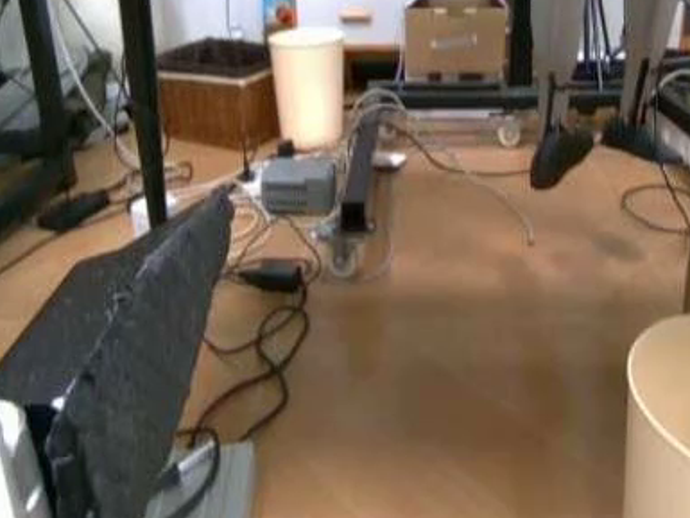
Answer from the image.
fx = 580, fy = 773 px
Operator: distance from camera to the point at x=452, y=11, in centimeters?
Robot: Its depth is about 197.7 centimeters.
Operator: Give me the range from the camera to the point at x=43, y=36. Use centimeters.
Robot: Estimated at 165.9 centimeters.
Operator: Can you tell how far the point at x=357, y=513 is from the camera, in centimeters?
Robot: I'd estimate 81.8 centimeters.
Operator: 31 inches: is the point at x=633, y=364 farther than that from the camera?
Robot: nope
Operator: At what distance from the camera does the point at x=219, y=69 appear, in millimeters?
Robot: Around 1910 millimeters.
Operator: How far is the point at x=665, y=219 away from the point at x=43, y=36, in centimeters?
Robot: They're about 170.9 centimeters apart.
